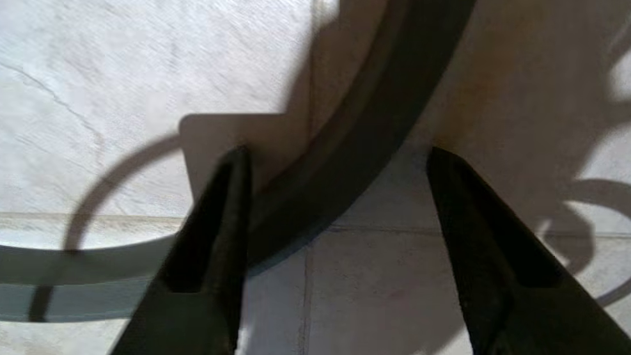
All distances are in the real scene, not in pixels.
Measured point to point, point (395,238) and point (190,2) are 99 mm apart.
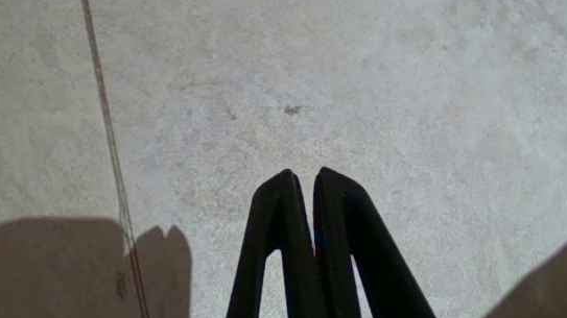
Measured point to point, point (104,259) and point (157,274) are 21 mm apart.
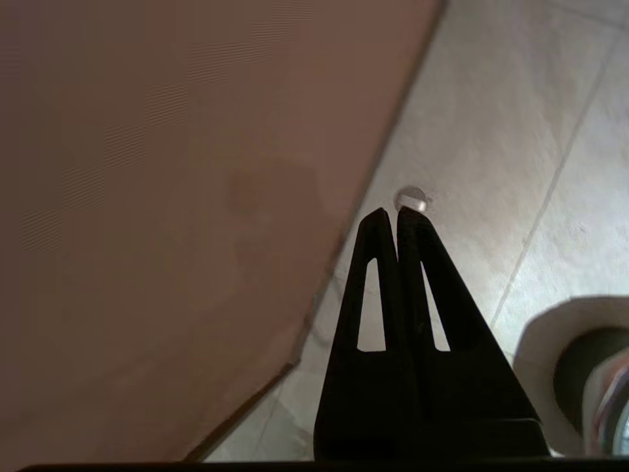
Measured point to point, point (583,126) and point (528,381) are 454 mm apart.
